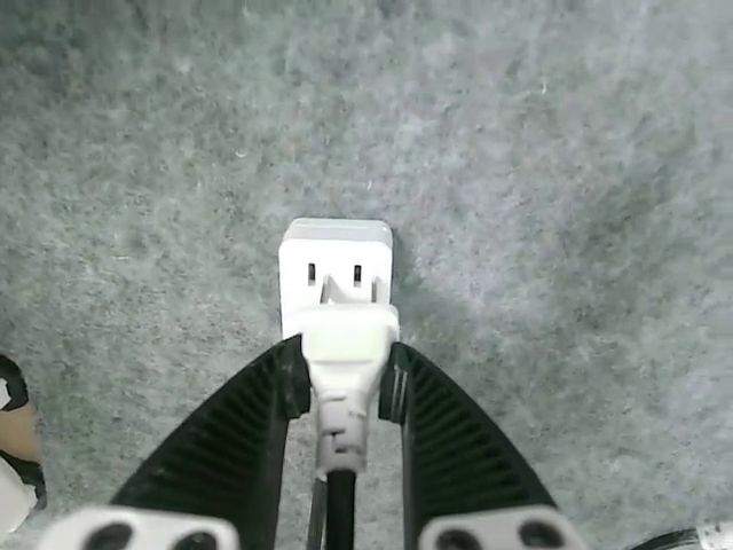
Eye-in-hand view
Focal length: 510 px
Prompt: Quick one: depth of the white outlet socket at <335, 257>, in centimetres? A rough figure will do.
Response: approx. 13 cm

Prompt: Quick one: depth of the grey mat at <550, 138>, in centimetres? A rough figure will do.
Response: approx. 13 cm

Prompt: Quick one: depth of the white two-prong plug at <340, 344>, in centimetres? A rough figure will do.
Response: approx. 12 cm

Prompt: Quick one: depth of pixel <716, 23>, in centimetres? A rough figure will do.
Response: approx. 12 cm

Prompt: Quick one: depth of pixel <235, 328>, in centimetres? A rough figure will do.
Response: approx. 17 cm

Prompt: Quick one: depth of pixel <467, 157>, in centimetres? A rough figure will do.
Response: approx. 14 cm

